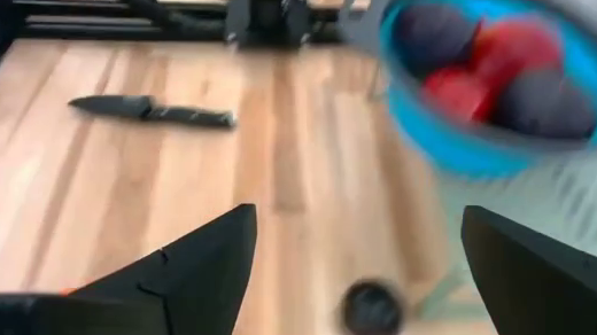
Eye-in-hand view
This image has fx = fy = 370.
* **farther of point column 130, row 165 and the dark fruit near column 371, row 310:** Point column 130, row 165.
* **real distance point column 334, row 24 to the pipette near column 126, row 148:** No pipette visible.
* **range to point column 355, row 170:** 0.45 m.
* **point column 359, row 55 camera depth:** 0.57 m.
